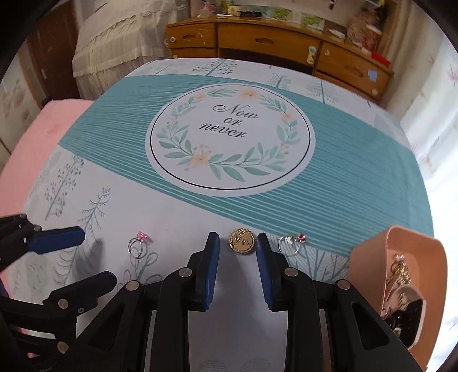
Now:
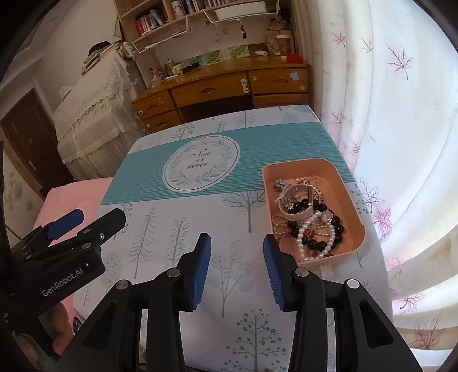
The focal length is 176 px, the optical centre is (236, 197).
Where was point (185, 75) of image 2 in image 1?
[241, 18]
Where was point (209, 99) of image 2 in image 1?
[261, 52]
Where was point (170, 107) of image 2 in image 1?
[209, 44]
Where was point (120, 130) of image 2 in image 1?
[140, 52]
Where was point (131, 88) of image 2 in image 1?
[172, 12]
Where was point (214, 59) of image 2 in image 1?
[281, 16]
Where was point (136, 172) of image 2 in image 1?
[118, 106]
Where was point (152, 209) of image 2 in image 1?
[104, 194]
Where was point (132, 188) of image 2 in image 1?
[99, 132]
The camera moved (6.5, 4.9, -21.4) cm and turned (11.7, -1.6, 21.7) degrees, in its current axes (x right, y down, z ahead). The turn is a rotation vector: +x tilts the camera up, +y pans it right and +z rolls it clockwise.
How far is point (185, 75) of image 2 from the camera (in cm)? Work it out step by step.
In image 1: (241, 18)
Lens distortion: too large to triangulate
Estimated depth: about 100.0 cm
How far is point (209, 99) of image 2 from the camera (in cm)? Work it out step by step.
In image 1: (261, 52)
Lens distortion: too large to triangulate
Estimated depth: about 95.4 cm
